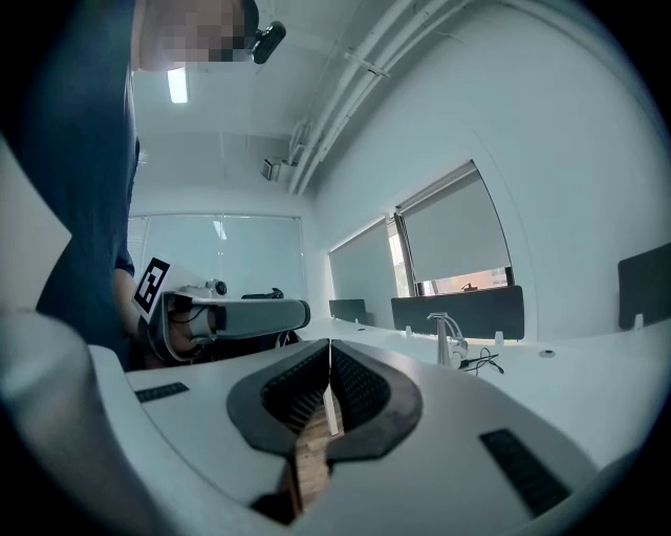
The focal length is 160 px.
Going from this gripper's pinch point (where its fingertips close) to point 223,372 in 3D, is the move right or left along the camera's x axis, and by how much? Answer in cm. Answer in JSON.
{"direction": "left", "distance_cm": 4.4}

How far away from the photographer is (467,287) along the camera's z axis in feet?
3.528

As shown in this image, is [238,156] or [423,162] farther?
[238,156]

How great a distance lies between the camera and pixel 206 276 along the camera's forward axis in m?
1.793

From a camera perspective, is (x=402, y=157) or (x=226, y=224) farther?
(x=226, y=224)

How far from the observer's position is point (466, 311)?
63.6cm

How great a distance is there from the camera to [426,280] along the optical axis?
3.550ft

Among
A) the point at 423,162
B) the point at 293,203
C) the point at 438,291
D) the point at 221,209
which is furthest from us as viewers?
the point at 293,203

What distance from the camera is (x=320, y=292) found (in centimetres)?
240.0

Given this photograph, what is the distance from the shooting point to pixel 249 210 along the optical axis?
2.203 meters

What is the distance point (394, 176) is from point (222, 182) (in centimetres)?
254.5

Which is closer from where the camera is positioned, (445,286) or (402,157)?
(402,157)

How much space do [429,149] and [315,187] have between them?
2217mm

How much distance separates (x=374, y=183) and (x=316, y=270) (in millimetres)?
1527

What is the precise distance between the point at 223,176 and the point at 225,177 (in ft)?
0.211

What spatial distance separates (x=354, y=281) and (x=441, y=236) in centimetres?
113.2

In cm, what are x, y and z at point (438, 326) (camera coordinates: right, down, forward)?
(32.3, 19.5, 41.9)

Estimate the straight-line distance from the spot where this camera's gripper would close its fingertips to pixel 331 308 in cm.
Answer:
202.8

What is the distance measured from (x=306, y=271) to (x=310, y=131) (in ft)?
6.147

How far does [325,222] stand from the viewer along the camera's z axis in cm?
234.6

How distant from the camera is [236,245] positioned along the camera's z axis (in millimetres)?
2045

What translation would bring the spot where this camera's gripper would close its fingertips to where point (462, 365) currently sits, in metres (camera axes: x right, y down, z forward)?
(0.479, 0.325, 0.317)

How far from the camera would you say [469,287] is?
3.468ft

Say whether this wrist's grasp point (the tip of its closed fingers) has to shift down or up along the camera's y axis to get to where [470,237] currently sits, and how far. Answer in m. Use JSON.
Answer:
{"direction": "up", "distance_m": 0.213}

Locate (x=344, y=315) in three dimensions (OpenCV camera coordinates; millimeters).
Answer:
(119, 609, 1776)

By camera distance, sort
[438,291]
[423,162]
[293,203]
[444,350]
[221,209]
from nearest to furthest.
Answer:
[444,350] → [423,162] → [438,291] → [221,209] → [293,203]

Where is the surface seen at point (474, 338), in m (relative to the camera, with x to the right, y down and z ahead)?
(0.686, 0.371, 0.580)
